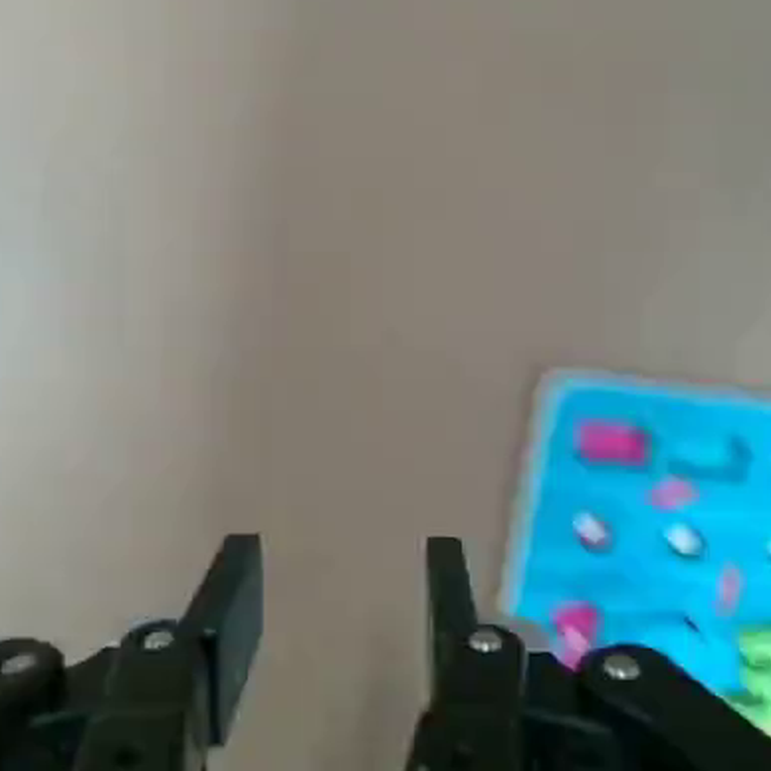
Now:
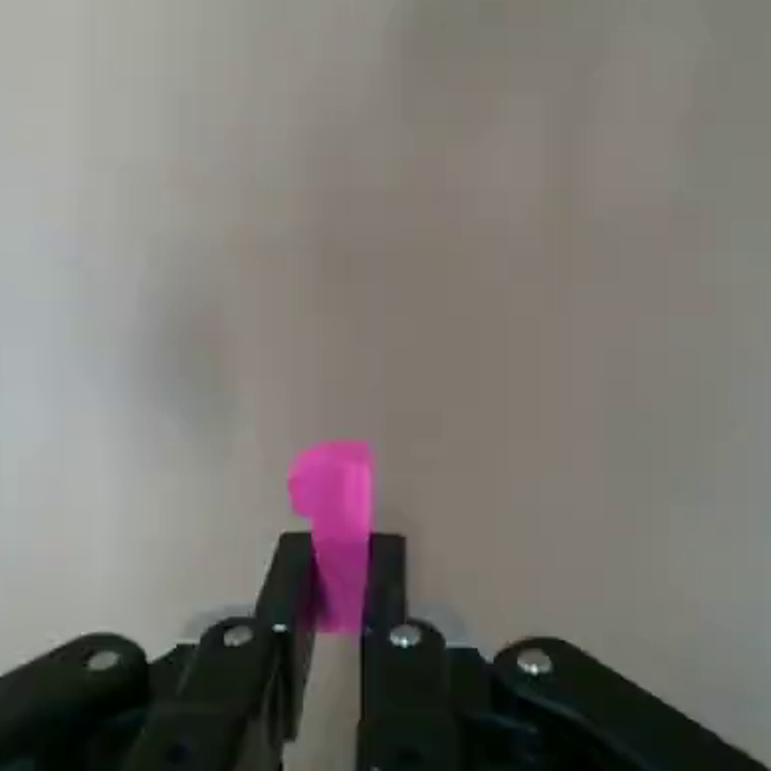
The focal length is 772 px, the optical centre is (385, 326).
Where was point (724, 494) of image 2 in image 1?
[93, 184]
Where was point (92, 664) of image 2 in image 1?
on the gripper
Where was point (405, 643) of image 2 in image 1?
on the gripper
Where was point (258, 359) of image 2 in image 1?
out of view
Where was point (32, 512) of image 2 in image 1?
out of view
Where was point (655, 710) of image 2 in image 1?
on the gripper
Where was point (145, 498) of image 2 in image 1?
out of view
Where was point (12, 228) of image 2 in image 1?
out of view
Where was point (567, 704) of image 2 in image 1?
on the gripper
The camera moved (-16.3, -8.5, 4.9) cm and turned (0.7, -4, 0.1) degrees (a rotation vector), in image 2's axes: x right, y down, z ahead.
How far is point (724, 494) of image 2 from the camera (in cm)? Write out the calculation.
Match in image 1: (93, 184)
Lens distortion: small
Without the rotation = (93, 184) rotated by (-0.7, 4, -0.1) degrees = (153, 197)
Parallax in x = 153 - 724 = -571 px
Pixels from centre = 153 - 385 = -232 px
Depth = (focal length * move right - pixels from centre * move ahead) / parallax = (772 * (-16.3) - (-232) * 4.9) / (-571) = (-12583.6 - (-1136.8)) / (-571) = -11446.8 / (-571) = 20.0 cm
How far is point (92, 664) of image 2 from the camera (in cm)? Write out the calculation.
Match in image 1: it moves with the camera, so can't triangulate
Depth by eye ≈ 10.2 cm
